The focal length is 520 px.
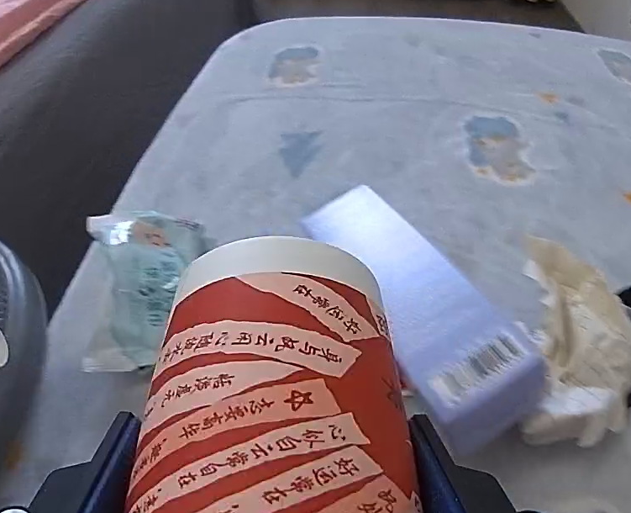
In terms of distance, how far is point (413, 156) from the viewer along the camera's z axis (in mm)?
357

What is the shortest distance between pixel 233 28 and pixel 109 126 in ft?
1.709

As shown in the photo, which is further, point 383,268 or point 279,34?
point 279,34

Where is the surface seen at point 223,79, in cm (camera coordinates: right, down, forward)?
(-8.4, -16.9, 46.6)

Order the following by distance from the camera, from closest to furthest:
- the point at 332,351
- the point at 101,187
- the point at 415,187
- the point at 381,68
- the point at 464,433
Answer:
the point at 332,351, the point at 464,433, the point at 415,187, the point at 381,68, the point at 101,187

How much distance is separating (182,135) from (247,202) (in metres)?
0.110

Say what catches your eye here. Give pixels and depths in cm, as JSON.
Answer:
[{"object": "long box", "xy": [428, 309], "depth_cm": 20.0}, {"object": "crumpled paper", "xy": [579, 326], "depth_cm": 20.1}, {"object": "packet", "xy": [142, 283], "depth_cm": 25.4}, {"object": "cup", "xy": [272, 427], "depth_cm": 8.2}]

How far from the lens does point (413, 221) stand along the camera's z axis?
313mm

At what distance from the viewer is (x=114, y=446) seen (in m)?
0.091

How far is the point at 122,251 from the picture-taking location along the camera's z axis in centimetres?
26.1

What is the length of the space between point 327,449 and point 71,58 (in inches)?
26.49

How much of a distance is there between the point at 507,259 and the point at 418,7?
5.384ft

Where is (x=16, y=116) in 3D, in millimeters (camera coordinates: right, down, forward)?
(-339, -168, 507)

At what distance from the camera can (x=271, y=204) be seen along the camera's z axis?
1.099 feet

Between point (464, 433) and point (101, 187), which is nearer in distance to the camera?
point (464, 433)

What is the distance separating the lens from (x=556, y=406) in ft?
0.599

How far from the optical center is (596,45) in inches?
18.86

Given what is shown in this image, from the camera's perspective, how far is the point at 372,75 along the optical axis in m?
0.444
